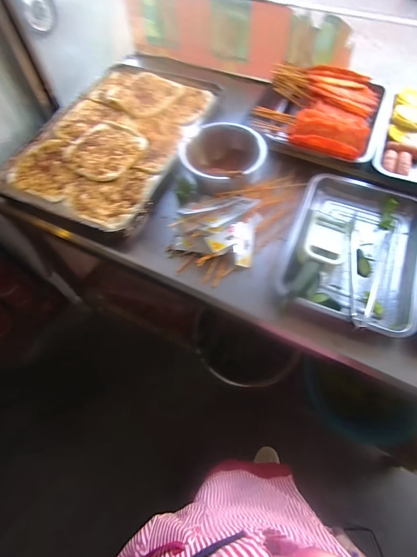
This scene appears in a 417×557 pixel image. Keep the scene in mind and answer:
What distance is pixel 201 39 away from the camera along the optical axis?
0.956 metres

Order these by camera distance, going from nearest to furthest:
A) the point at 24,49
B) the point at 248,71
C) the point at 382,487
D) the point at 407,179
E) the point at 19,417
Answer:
the point at 407,179 < the point at 24,49 < the point at 248,71 < the point at 382,487 < the point at 19,417

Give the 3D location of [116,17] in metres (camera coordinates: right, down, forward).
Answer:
(-0.323, -0.913, 1.040)

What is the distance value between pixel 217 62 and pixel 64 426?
1.615 metres

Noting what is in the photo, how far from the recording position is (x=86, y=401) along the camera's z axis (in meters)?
1.462

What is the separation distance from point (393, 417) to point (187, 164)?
1070mm

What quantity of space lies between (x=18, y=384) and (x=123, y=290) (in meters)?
0.602

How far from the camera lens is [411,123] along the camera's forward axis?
74.6cm

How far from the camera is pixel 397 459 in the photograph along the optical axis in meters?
1.067

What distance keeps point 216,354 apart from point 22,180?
0.730 m

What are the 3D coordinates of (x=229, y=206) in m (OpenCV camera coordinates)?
(0.047, -0.162, 0.672)

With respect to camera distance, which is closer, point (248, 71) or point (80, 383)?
point (248, 71)

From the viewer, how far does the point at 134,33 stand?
1.070m

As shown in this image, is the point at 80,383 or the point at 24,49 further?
the point at 80,383

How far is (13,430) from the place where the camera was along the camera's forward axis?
4.324 ft

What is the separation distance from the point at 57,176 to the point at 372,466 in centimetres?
138.9

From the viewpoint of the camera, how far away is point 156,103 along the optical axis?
0.888m

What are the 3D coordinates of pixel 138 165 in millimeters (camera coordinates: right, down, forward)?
(-181, -290, 770)

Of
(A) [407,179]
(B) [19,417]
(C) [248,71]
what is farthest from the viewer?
(B) [19,417]

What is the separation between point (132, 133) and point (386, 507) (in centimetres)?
153.0

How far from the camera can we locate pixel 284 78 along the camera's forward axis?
0.822 metres

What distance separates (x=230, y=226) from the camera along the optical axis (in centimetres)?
65.6

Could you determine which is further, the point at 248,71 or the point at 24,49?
the point at 248,71
